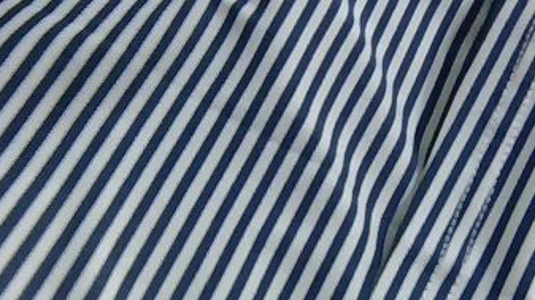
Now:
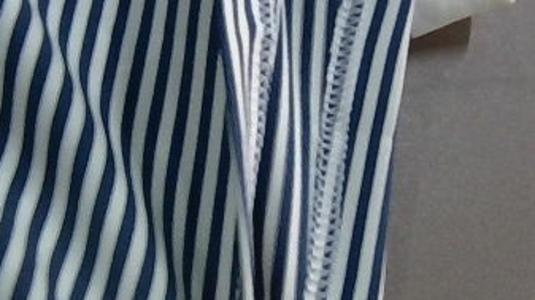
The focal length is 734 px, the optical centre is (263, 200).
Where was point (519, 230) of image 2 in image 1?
out of view
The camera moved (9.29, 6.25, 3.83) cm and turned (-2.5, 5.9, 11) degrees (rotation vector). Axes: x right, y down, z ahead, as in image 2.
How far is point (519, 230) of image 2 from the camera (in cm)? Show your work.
Match in image 1: out of view, so can't triangulate
Depth by eye ≈ 20.5 cm
